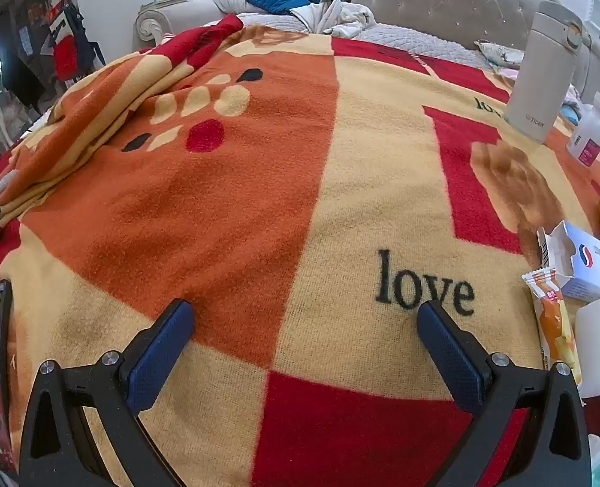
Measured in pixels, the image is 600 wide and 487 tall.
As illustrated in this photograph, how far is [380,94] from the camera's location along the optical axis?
0.688 ft

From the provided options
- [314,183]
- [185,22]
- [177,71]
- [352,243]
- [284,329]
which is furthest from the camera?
[185,22]

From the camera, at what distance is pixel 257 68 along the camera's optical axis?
218 mm

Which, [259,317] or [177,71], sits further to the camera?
[177,71]

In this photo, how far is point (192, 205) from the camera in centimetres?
13.6

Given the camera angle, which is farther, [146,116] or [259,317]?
[146,116]

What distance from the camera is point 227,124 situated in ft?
0.564

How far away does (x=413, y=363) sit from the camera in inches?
3.78

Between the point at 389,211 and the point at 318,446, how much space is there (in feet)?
0.392

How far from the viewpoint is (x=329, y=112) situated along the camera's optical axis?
0.610 ft

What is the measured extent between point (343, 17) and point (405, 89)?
3.185 feet

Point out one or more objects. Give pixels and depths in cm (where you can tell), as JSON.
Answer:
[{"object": "blanket", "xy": [241, 208], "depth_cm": 13.6}, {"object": "open white-blue box", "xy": [589, 260]}, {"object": "orange snack wrapper", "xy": [556, 324]}]

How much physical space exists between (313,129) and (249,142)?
4.6cm

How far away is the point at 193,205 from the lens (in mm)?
136

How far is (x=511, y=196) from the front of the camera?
14.3cm

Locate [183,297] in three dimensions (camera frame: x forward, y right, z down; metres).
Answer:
(0.110, -0.053, 0.025)

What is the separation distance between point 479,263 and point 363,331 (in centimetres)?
7.6

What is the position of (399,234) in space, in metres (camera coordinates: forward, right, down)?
(0.129, 0.051, -0.004)
